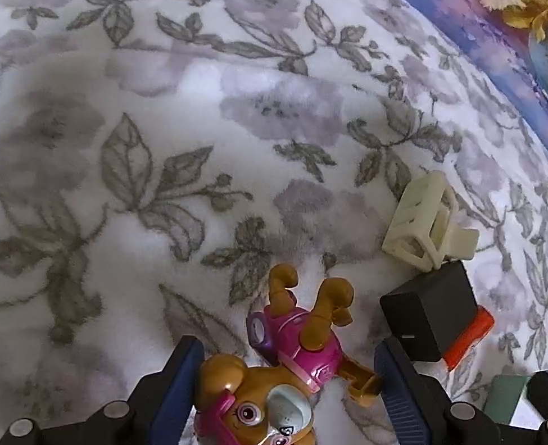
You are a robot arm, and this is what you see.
depth to the pink outfit @ (x=306, y=353): 3.9 inches.
the surface at (x=140, y=291) vs the surface at (x=379, y=318) nearer: The surface at (x=140, y=291).
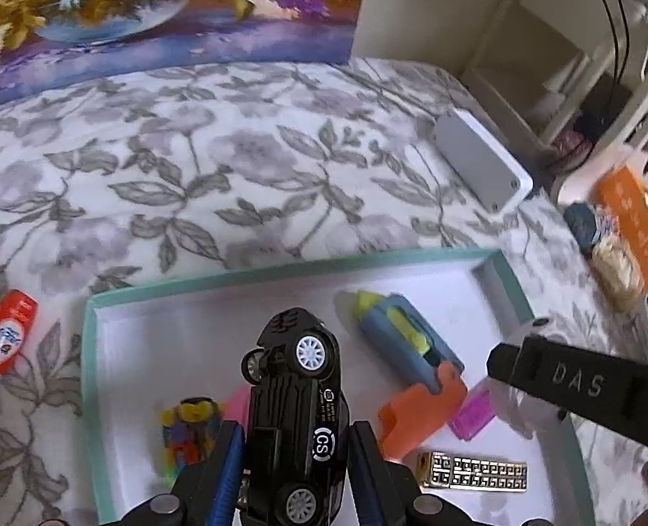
depth to the teal-rimmed white tray @ (x=90, y=390): 6.3 inches.
the black toy car @ (x=294, y=421) vs the gold patterned clip @ (x=473, y=472) nearer: The black toy car.
